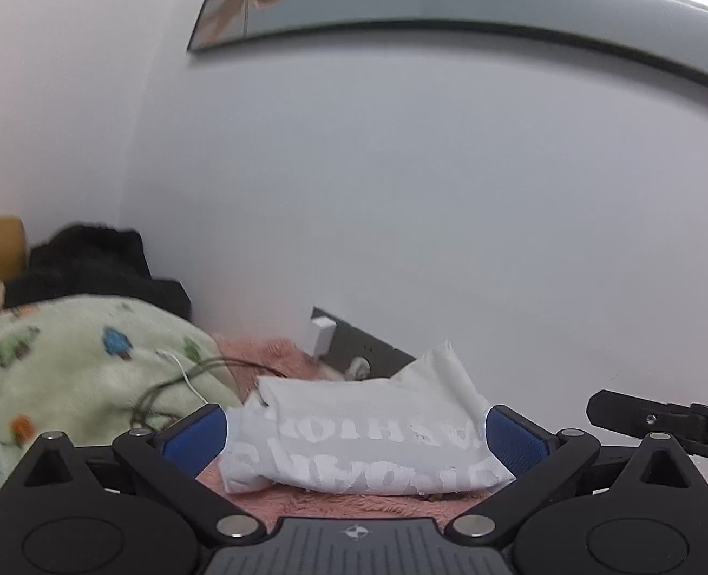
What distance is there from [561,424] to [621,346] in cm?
14.3

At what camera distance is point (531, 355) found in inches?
20.94

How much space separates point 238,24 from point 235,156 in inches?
13.59

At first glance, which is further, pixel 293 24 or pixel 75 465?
pixel 293 24

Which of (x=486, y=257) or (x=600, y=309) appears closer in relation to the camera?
(x=600, y=309)

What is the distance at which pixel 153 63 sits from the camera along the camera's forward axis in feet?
3.651

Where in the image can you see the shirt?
[365, 443]

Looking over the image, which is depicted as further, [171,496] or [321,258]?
[321,258]

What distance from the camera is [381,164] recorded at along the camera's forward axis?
0.655m

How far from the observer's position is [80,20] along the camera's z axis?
861 millimetres

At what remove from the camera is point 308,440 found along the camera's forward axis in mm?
368

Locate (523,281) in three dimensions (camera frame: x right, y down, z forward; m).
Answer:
(0.239, -0.011, 0.536)

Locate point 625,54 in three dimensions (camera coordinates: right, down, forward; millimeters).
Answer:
(380, -337, 401)

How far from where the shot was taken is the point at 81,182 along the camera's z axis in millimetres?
1101

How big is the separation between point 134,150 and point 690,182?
4.814ft

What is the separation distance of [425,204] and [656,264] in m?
0.359

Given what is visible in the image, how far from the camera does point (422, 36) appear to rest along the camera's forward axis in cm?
59.0

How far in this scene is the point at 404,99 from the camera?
2.044 feet
